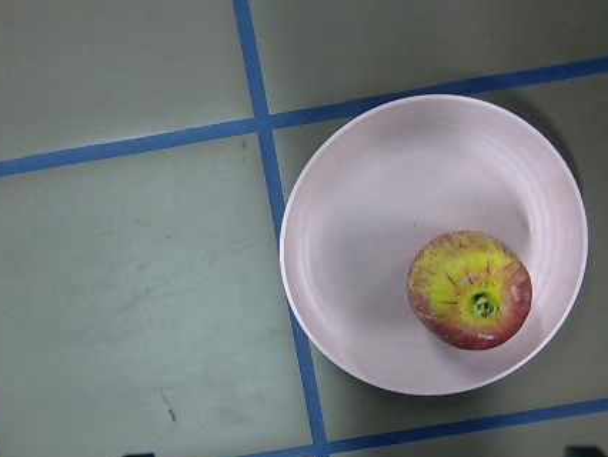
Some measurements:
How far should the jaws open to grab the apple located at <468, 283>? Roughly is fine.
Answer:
7 cm
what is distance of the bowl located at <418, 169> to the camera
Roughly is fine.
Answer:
44 cm
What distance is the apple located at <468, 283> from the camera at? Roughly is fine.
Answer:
38 cm
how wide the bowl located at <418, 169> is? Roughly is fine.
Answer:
20 cm
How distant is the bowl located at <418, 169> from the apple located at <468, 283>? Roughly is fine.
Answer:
9 cm
